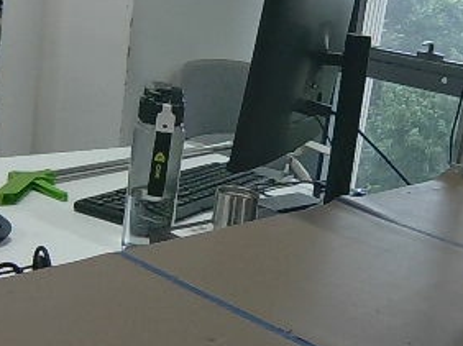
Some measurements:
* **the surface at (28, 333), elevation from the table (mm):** 0
